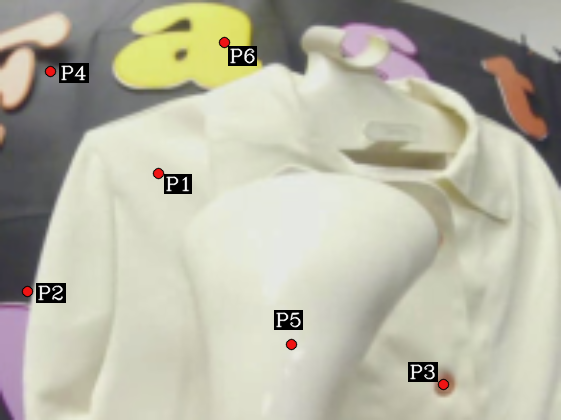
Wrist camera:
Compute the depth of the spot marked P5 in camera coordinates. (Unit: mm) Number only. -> 103
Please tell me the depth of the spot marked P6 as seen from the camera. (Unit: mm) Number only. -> 603
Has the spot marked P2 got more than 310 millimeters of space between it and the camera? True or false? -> true
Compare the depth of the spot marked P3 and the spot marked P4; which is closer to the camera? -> spot marked P3
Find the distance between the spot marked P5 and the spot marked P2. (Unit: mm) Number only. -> 490
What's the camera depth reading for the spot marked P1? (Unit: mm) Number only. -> 205
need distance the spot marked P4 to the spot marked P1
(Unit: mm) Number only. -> 481
